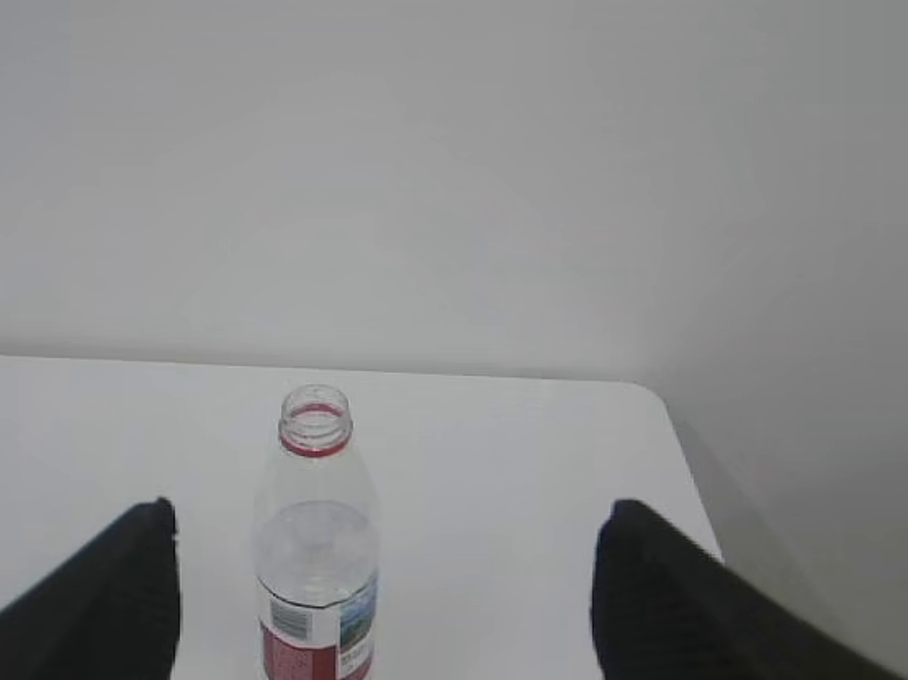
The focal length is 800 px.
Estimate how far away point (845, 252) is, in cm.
60.9
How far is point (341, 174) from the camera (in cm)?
57.9
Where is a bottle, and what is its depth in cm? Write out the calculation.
Position in the image: (316, 543)
Opposite edges: (254, 554), (377, 554)
Span in pixels = 377 - 254 = 123 px
Physical span ~ 5.7 cm
Depth = focal length * physical span / span in pixels = 800 * 5.7 / 123 = 37.1 cm
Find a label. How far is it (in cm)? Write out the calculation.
Position in the image: (316, 653)
Opposite edges: (263, 642), (372, 637)
Span in pixels = sqrt((372 - 263)**2 + (642 - 637)**2) = 109 px
Physical span ~ 5.5 cm
Depth = focal length * physical span / span in pixels = 800 * 5.5 / 109 = 40.4 cm
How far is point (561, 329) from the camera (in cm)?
67.0
